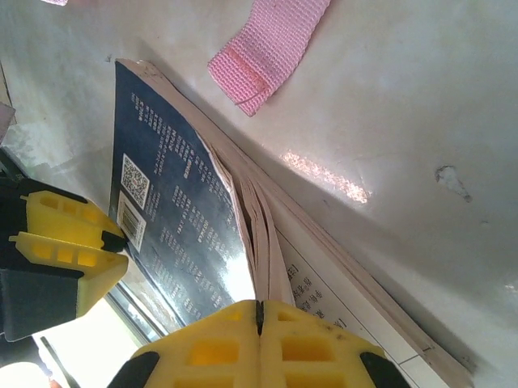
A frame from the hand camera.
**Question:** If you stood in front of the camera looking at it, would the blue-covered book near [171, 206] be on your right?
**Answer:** Yes

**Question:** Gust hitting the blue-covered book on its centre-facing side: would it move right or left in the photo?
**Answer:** Left

